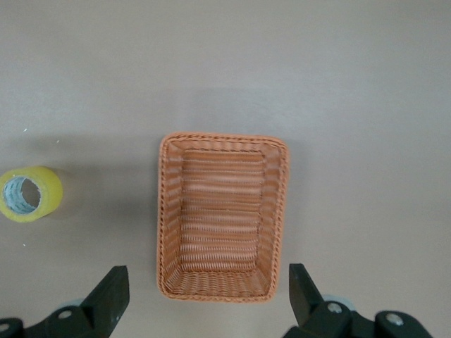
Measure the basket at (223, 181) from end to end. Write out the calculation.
Real span ≈ 33.4 cm
Edge pixels: (217, 300), (225, 134)
Apparent span = √((225 − 217)² + (300 − 134)²) = 166 px
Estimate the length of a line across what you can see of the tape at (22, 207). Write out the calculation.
Real span ≈ 10.9 cm
Edge pixels: (31, 167), (31, 221)
Apparent span = 221 − 167 = 54 px
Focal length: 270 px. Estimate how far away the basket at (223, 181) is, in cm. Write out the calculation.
Depth = focal length × real span ÷ apparent span = 270 × 33.4 ÷ 166 = 54.3 cm
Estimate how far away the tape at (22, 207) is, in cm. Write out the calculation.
Depth = focal length × real span ÷ apparent span = 270 × 10.9 ÷ 54 = 54.5 cm
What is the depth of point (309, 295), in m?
0.115
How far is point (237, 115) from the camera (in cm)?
55.8
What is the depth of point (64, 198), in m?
0.586
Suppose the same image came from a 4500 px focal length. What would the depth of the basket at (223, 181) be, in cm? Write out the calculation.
Depth = focal length × real span ÷ apparent span = 4500 × 33.4 ÷ 166 = 905.4 cm
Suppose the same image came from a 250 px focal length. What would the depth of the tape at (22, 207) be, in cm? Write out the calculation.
Depth = focal length × real span ÷ apparent span = 250 × 10.9 ÷ 54 = 50.5 cm
